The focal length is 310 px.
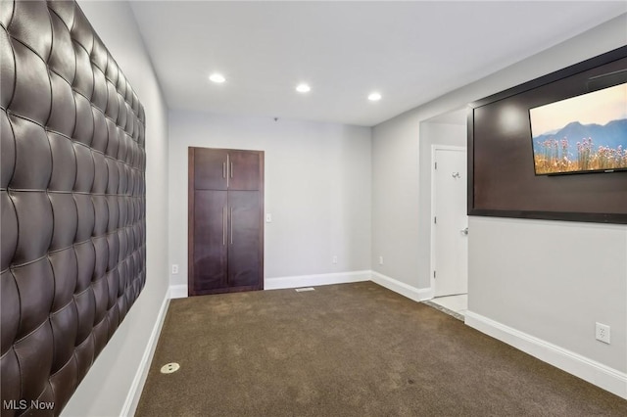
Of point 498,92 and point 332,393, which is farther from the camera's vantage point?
point 498,92

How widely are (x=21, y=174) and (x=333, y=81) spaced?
9.80 ft

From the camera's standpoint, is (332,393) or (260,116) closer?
(332,393)

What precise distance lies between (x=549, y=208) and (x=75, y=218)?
313 centimetres

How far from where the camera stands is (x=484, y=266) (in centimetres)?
317

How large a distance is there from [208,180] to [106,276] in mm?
3289

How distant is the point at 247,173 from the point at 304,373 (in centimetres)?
294

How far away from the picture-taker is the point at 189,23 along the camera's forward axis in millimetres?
2182

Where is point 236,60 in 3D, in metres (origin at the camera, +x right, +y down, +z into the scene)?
(-0.68, -1.32, 2.74)

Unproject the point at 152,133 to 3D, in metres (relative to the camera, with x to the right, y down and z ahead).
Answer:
(-1.41, -0.66, 2.71)

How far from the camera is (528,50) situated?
2.58 meters

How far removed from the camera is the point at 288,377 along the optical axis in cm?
232

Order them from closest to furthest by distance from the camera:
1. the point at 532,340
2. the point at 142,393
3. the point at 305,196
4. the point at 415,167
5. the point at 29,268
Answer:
the point at 29,268
the point at 142,393
the point at 532,340
the point at 415,167
the point at 305,196

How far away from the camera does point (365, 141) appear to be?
5227 millimetres

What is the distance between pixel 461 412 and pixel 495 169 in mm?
2170

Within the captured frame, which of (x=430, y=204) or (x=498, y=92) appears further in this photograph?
(x=430, y=204)

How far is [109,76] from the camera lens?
4.18ft

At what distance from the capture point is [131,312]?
1896 millimetres

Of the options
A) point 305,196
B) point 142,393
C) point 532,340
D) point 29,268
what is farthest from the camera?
point 305,196

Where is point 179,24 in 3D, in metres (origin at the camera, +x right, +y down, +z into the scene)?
(-0.95, -1.31, 2.20)

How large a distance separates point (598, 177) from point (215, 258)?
4214 millimetres

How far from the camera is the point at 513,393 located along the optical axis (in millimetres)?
2141

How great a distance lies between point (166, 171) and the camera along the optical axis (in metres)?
3.89
